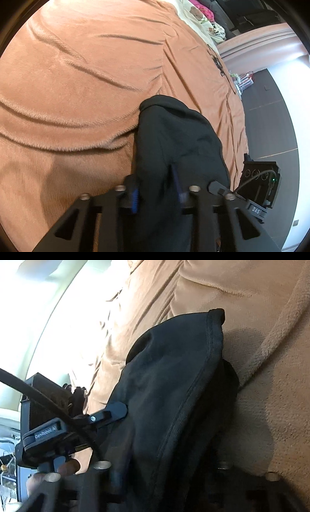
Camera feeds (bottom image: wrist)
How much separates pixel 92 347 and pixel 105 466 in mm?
771

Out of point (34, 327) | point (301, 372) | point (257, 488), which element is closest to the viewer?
point (257, 488)

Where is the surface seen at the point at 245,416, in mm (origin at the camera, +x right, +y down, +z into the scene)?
(60, 20, 103)

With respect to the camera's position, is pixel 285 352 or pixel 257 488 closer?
pixel 257 488

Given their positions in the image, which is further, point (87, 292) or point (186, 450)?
point (87, 292)

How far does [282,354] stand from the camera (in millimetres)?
88

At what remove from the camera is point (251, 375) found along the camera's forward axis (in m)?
0.10

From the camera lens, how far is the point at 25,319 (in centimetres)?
93.7

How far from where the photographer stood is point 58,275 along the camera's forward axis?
1087 mm

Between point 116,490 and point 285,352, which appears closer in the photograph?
point 116,490

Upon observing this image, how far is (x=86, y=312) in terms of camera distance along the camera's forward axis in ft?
2.91

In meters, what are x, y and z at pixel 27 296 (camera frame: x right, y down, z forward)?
(-1.033, -0.724, 0.967)

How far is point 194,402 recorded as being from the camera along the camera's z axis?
83 mm

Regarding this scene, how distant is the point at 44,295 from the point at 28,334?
1.164ft

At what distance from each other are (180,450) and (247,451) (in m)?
0.05

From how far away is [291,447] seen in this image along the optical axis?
0.231 feet

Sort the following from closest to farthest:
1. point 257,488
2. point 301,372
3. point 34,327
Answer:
point 257,488
point 301,372
point 34,327

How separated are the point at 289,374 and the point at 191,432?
0.07 m

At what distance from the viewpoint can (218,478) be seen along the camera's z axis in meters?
0.07

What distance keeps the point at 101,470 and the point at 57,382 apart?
1089mm

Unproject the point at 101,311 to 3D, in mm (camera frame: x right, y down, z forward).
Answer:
(-279, -381, 806)

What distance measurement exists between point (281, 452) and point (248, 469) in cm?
2.6

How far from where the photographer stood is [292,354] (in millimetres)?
82
